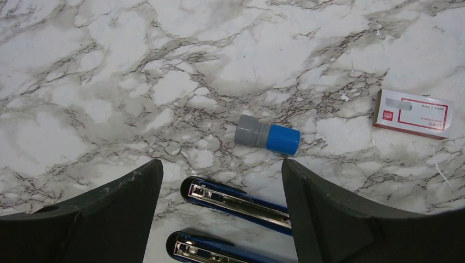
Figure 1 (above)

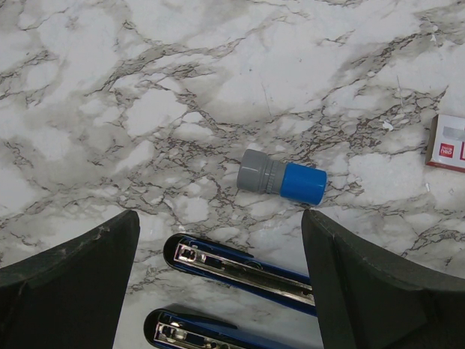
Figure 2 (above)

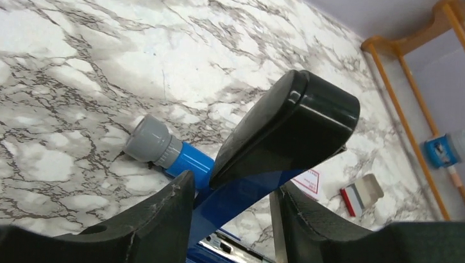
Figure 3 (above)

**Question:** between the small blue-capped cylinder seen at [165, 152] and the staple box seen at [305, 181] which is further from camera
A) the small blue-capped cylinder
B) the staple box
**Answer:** B

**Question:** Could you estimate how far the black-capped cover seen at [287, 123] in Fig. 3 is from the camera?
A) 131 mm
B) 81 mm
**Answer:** B

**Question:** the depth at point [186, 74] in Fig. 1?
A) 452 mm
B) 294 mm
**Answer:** B

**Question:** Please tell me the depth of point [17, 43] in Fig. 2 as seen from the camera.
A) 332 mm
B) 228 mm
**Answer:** A

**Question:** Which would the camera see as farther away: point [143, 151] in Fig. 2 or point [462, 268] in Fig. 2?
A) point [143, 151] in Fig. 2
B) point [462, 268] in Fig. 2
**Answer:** A

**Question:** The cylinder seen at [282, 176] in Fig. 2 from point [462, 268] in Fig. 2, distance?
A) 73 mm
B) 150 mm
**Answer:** B

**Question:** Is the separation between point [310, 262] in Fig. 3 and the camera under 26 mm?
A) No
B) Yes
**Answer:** A

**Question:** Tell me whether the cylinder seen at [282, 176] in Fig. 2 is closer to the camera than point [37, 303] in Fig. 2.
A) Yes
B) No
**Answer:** B

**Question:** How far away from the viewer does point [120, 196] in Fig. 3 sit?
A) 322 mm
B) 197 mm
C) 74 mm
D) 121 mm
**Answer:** B

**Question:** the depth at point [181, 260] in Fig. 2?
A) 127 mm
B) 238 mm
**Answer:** B

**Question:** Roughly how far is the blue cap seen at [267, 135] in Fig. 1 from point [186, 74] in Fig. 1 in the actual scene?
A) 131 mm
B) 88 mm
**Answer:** A

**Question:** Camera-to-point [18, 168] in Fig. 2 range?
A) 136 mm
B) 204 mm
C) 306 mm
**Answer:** C

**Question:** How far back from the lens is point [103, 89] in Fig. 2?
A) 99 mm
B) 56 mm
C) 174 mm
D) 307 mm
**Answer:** D

